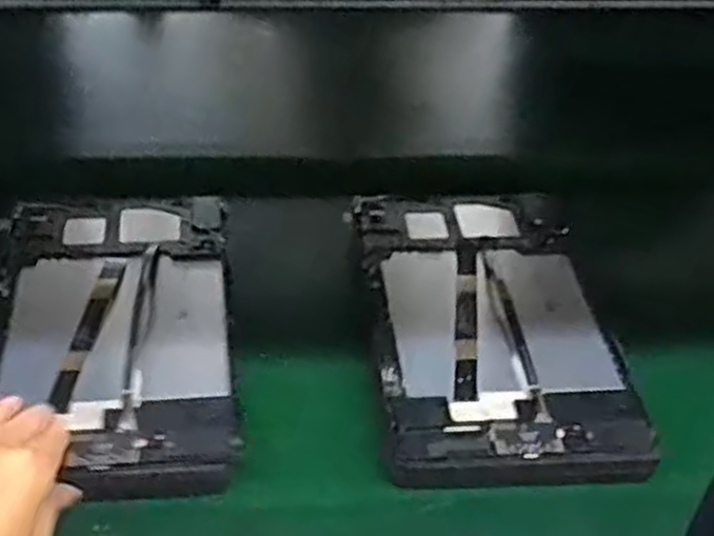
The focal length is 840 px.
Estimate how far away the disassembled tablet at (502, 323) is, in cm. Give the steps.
Edge pixels: (384, 442), (657, 442)
True size ~ 17.6 cm
Size in pixels = 657 - 384 = 273 px
Depth = focal length * true size / size in pixels = 840 * 17.6 / 273 = 54.2 cm
